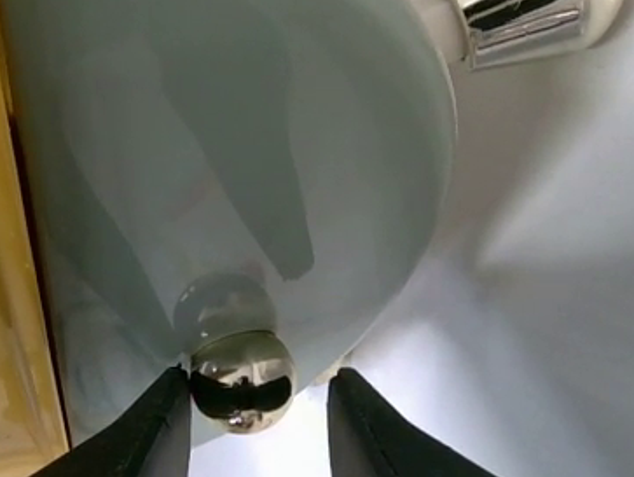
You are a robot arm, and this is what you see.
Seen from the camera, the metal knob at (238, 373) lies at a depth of 13.0 cm.
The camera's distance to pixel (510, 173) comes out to 14.7 cm.
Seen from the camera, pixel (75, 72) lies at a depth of 8.2 cm.
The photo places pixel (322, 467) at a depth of 28.1 cm.
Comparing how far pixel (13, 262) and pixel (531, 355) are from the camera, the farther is pixel (531, 355).
